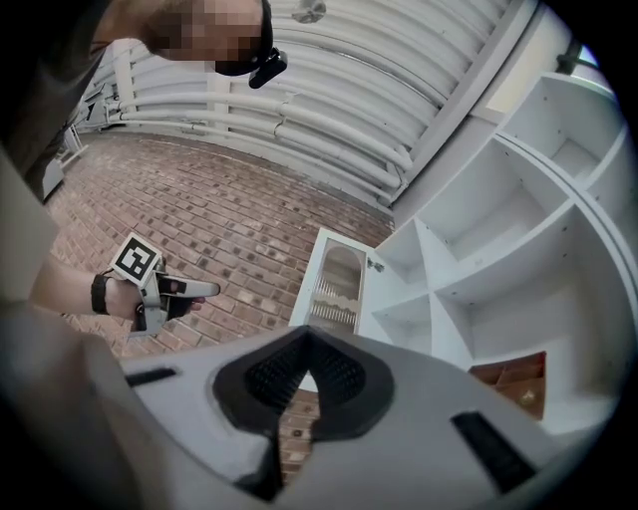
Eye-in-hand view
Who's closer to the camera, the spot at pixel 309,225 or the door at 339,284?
The door at 339,284.
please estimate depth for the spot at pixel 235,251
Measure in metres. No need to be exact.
0.65 m.
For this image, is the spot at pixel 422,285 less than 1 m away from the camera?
Yes.
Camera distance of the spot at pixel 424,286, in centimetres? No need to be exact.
60 cm.
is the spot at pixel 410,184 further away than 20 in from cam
Yes.
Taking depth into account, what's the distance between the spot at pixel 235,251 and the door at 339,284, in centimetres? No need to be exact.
49 cm.
